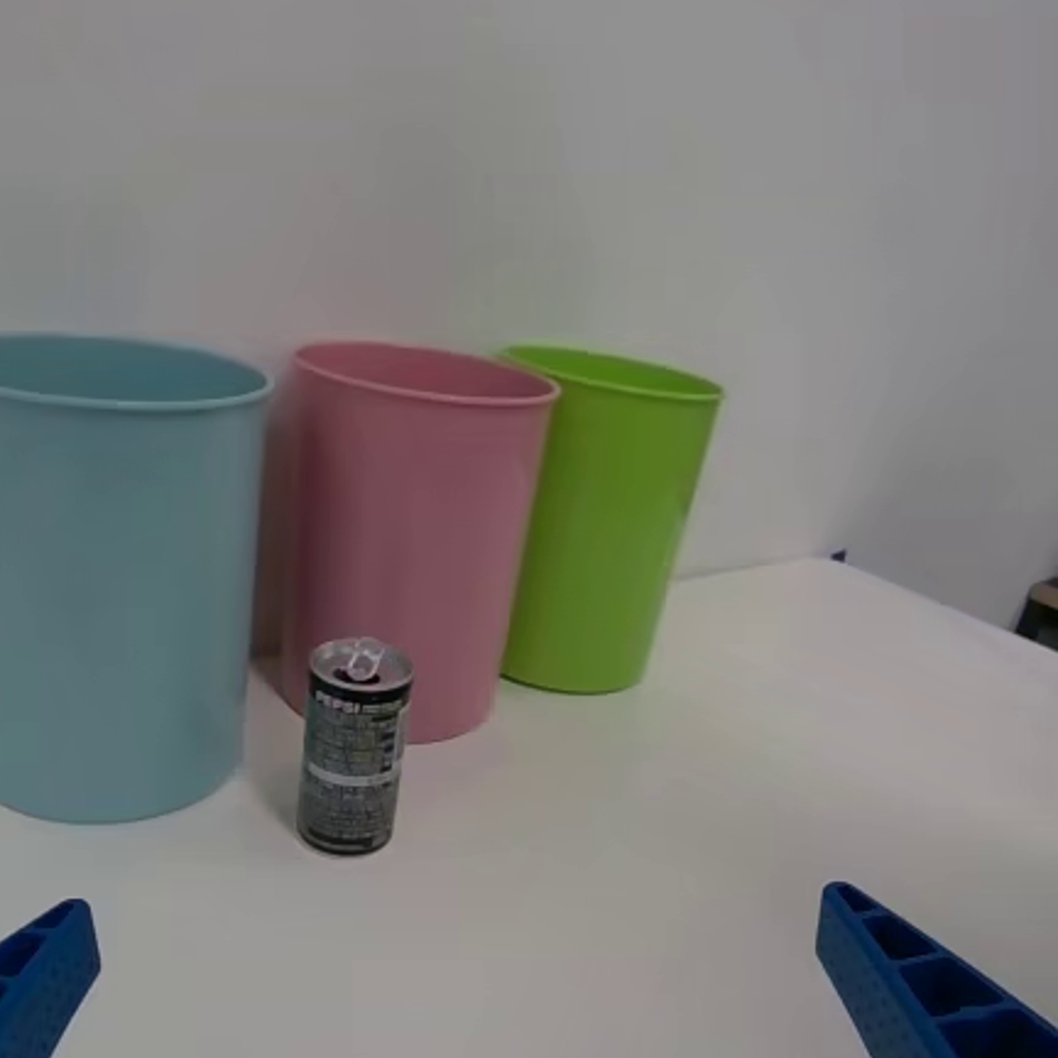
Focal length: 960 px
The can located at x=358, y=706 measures 4.9 centimeters across.
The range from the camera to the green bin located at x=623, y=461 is 62.2 centimeters.
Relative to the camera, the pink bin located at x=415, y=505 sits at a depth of 54.0 centimeters.
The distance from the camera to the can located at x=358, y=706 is 46.4 centimeters.
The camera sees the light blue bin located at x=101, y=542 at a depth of 43.1 centimeters.
